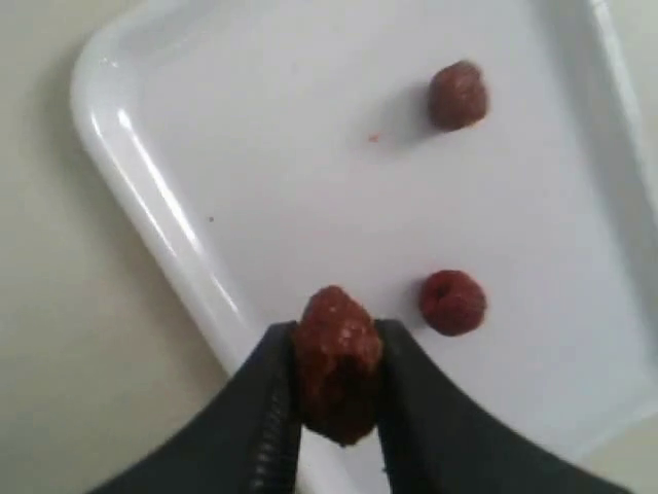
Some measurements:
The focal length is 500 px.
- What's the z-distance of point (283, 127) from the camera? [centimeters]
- 19.6cm
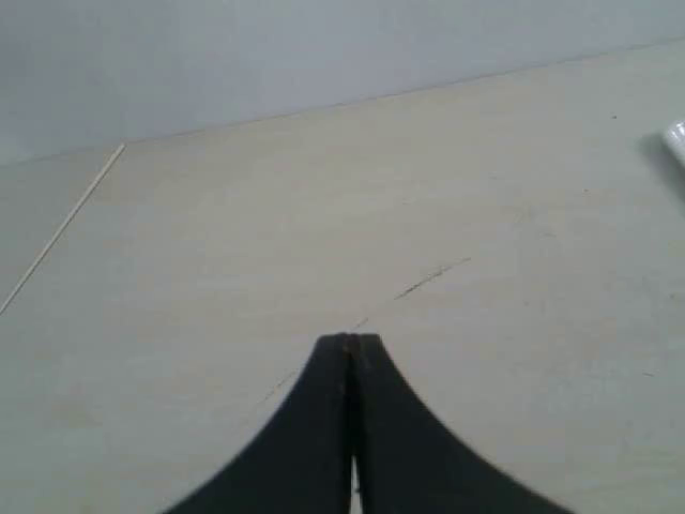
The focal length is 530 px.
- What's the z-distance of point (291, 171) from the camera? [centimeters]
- 55.5cm
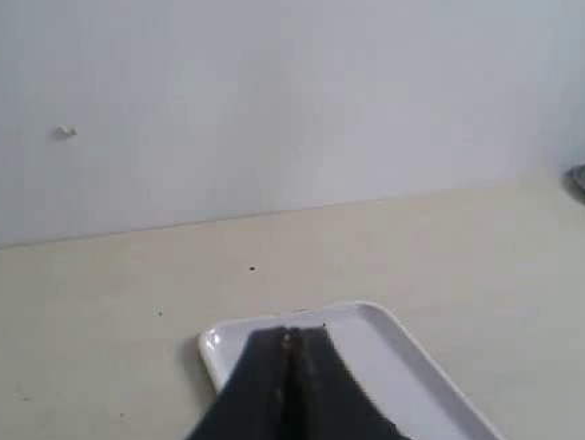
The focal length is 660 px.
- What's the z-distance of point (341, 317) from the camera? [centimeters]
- 64.3cm
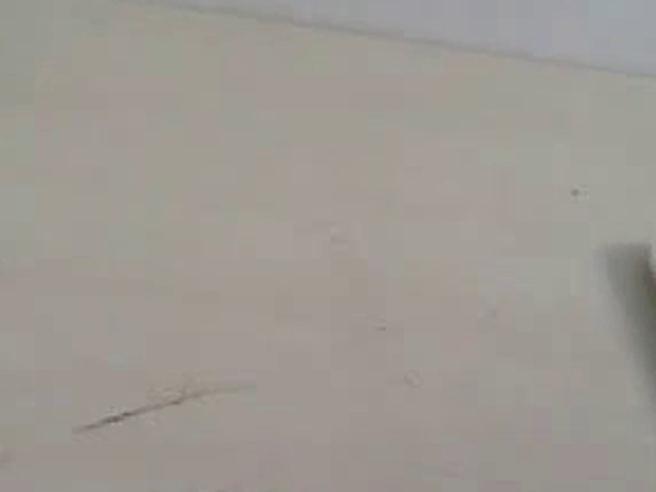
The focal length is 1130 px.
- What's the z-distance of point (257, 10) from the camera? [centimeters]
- 67.3cm
